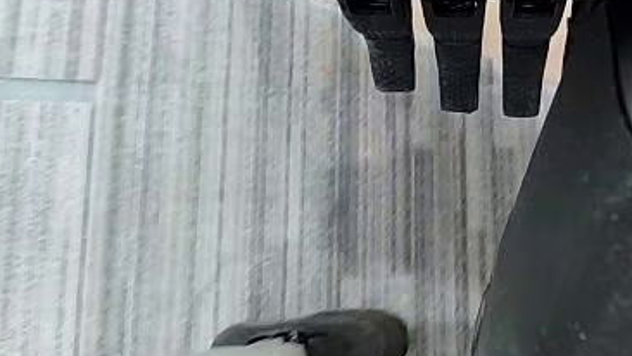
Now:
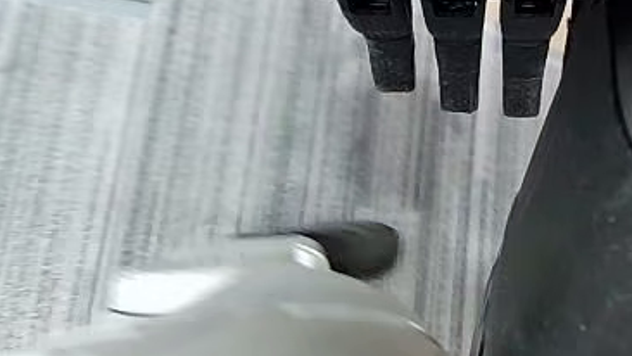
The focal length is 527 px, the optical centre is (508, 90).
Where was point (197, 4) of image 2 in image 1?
[145, 76]
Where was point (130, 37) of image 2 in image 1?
[77, 123]
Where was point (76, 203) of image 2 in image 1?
[43, 311]
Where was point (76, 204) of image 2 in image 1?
[43, 312]
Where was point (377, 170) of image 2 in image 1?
[361, 234]
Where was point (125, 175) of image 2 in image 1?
[89, 275]
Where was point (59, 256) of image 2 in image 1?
out of view
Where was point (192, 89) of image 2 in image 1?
[150, 171]
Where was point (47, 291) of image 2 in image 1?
out of view
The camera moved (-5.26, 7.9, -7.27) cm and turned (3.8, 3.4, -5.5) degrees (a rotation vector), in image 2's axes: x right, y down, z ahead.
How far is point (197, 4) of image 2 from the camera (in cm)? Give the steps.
In image 1: (145, 76)
Lens distortion: small
Corrected for the turn = (145, 76) rotated by (-3.8, -3.4, 5.5) degrees = (99, 73)
Disparity in x = 99 - 197 = -98 px
Pixels from centre = 99 - 508 = -409 px
Depth = (focal length · move right - pixels from centre · move ahead) / disparity = (527 · (-5.26) - (-409) · (-7.27)) / (-98) = (-2772.02 - 2973.43) / (-98) = -5745.45 / (-98) = 58.6 cm
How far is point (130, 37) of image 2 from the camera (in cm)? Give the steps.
In image 1: (77, 123)
Lens distortion: small
Corrected for the turn = (77, 123) rotated by (-3.8, -3.4, 5.5) degrees = (17, 115)
Disparity in x = 17 - 130 = -113 px
Pixels from centre = 17 - 508 = -491 px
Depth = (focal length · move right - pixels from centre · move ahead) / disparity = (527 · (-5.26) - (-491) · (-7.27)) / (-113) = (-2772.02 - 3569.57) / (-113) = -6341.59 / (-113) = 56.1 cm
